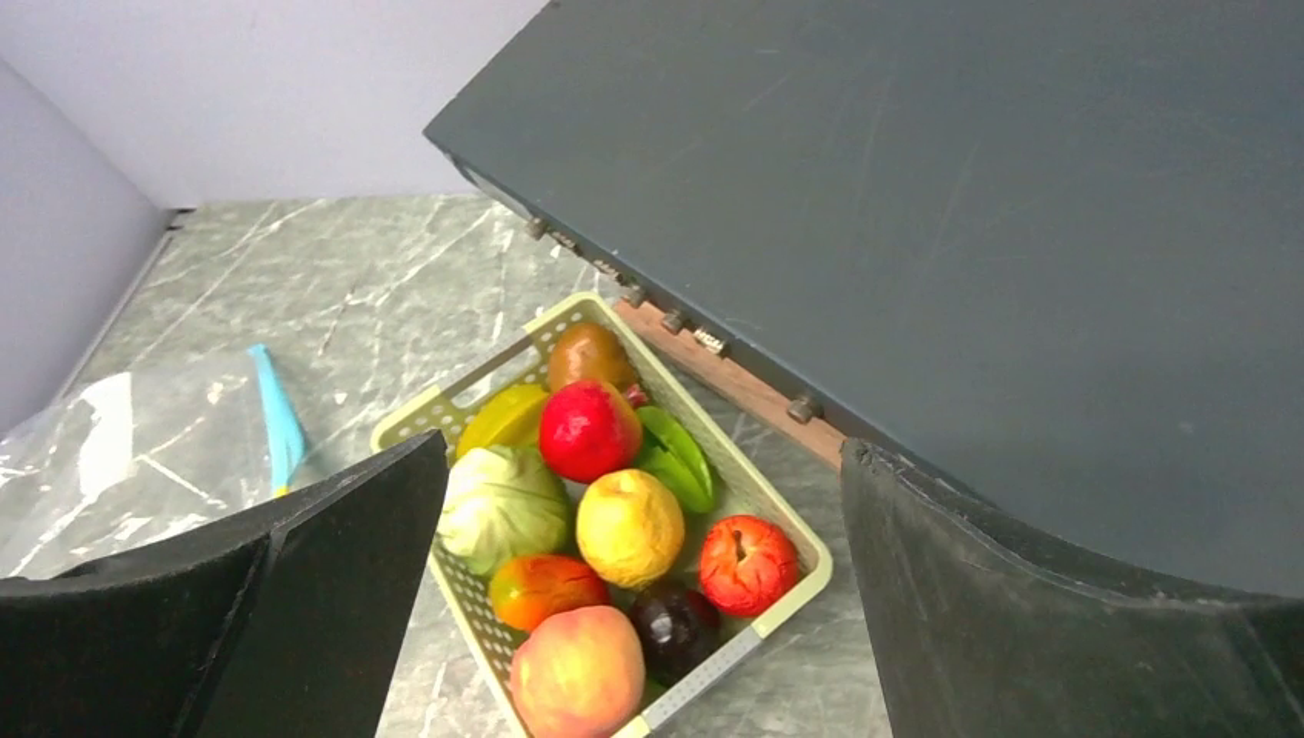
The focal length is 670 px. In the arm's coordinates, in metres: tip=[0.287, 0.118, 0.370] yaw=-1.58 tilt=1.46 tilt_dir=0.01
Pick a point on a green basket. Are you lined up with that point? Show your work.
Green basket: at (446, 406)
Where the gripper would land if it went straight down: (762, 686)
Error right in the image ≈ -0.227 m
Error up in the image ≈ 0.199 m
Image right, in the arm's axes = (cos(yaw), sin(yaw)) = (cos(-1.58), sin(-1.58)) = (-0.009, -1.000)
Image up, in the arm's axes = (-sin(yaw), cos(yaw)) = (1.000, -0.009)
Move = error right × image right + error up × image up = -0.227 × (-0.009, -1.000) + 0.199 × (1.000, -0.009) = (0.201, 0.225) m
Goal = tip + move = (0.287, 0.118) + (0.201, 0.225) = (0.488, 0.343) m
Distance to move = √(0.201² + 0.225²) = 0.302 m
Lined up (within 0.02 m)? 0.302 ≥ 0.02, so no
